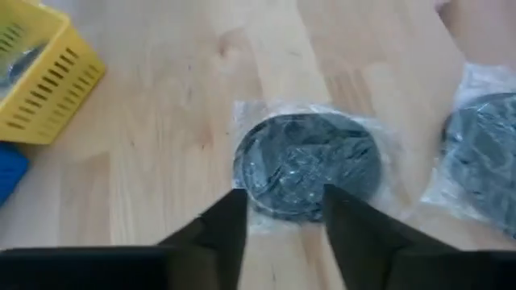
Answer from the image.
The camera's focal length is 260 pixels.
Does the right half of the photo contain more or less of the blue basket at pixel (13, 160) than the left half? less
On a centred gripper, which side is a bumper pad against the blue basket at pixel (13, 160) least needed, left or right? right
